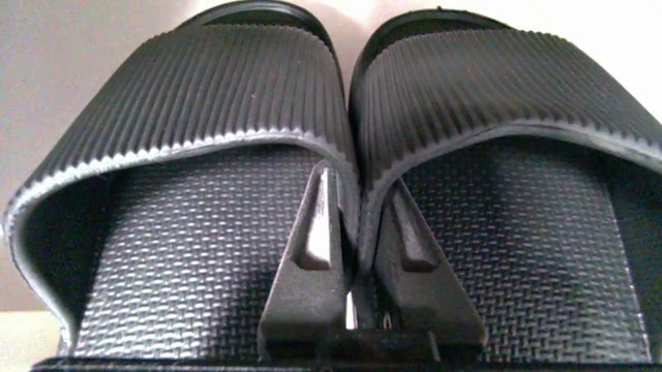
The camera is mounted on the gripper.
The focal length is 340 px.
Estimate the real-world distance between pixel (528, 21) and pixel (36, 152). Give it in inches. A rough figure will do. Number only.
14
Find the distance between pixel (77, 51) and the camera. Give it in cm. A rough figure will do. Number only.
23
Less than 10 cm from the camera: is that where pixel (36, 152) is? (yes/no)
No.
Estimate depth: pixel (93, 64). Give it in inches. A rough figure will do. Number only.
9
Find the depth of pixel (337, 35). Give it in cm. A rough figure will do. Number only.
24
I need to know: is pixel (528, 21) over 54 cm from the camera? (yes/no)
No.
